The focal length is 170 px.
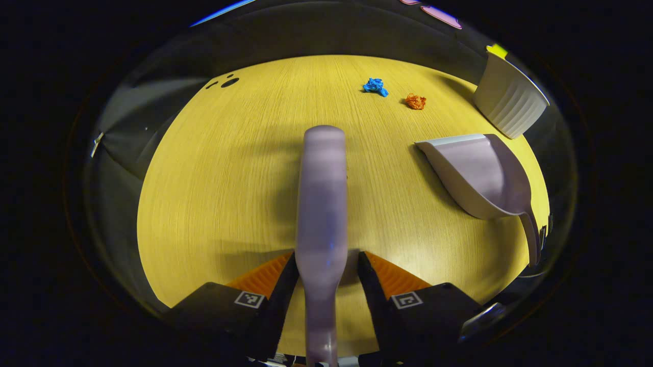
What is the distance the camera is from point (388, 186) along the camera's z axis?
0.165 meters

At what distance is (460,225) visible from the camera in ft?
0.462

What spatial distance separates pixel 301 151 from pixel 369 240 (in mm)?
131

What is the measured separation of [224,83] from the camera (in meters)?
0.291

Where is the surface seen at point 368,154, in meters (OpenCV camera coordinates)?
(0.048, -0.042, 0.182)

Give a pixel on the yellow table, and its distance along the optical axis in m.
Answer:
(219, 193), 0.164 m

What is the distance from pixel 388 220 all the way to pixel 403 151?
0.101 meters

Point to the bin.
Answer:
(510, 104)

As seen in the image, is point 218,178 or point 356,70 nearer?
point 218,178

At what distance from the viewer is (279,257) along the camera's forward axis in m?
0.120

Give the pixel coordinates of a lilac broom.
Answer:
(321, 204)

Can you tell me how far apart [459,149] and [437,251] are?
169 millimetres

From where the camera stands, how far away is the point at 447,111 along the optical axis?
0.737 feet

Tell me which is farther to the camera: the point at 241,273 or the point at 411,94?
the point at 411,94

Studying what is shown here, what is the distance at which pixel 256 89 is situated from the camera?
0.253 metres

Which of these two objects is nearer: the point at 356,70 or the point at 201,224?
the point at 201,224

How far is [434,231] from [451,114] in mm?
265

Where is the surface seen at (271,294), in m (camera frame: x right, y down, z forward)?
(-0.031, 0.071, 0.070)

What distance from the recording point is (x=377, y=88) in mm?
224

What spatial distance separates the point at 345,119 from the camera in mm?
206

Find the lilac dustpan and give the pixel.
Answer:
(479, 174)
